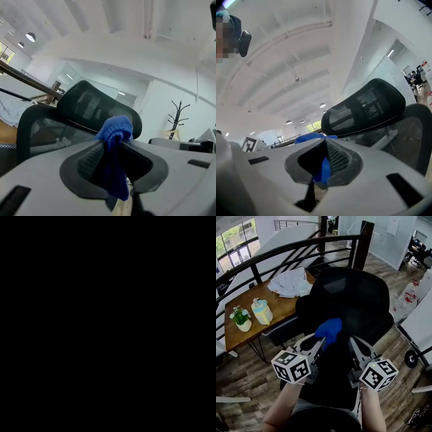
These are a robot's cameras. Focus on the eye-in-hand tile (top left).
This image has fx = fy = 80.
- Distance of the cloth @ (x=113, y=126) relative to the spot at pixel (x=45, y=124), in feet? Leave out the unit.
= 0.7
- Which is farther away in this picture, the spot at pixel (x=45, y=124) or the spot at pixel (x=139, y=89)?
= spot at pixel (x=139, y=89)
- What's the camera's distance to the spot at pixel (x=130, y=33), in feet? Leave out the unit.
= 5.9
